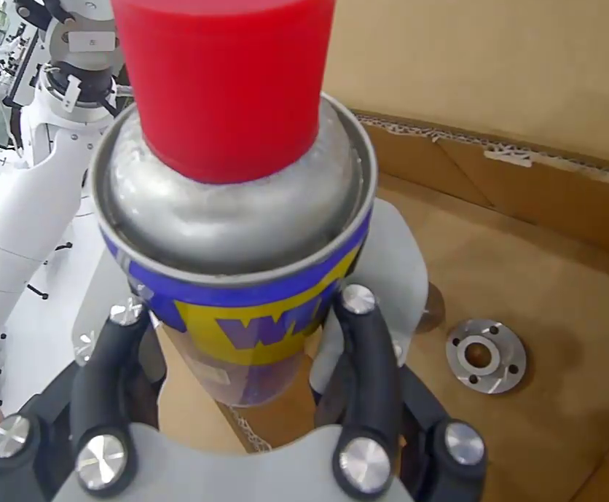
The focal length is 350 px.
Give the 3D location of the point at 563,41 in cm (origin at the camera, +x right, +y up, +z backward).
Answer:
(10.5, 8.4, -14.2)

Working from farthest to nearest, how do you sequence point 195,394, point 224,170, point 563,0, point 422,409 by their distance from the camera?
point 195,394 > point 563,0 > point 422,409 > point 224,170

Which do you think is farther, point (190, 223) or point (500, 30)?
point (500, 30)

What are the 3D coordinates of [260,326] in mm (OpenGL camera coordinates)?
(-11, -18, -83)

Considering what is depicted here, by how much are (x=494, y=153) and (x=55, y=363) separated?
9.637 ft

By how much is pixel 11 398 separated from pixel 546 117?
12.724 feet

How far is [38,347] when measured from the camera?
2.537m

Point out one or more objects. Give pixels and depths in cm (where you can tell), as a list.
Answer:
- box floor (581, 305)
- red cap (224, 50): 4.3 cm
- round metal flange (485, 356)

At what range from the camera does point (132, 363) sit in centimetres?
7.9

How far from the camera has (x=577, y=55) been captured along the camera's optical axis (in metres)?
0.140

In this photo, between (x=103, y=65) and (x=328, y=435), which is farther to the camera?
(x=103, y=65)

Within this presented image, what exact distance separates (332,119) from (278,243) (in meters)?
0.032

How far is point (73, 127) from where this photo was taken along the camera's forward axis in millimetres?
317

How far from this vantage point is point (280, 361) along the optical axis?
0.107m

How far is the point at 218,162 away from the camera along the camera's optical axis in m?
0.058

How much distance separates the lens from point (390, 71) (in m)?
0.196

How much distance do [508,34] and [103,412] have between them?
0.666 feet

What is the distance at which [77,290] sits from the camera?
2.342 metres
